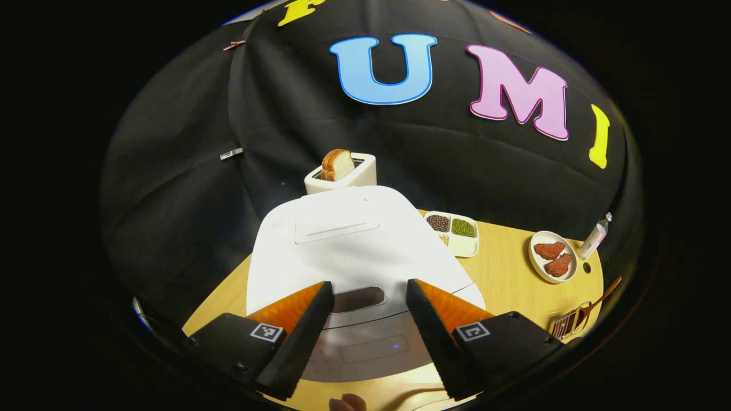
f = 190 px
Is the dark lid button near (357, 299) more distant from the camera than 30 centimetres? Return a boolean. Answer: false
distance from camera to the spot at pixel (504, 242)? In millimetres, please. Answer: 399 millimetres
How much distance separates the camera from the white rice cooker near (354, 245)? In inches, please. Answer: 7.7 inches
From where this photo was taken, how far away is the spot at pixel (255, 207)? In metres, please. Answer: 0.772 metres
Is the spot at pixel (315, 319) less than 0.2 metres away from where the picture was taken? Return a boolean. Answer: true
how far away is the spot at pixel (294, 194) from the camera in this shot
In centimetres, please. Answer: 76.7 centimetres
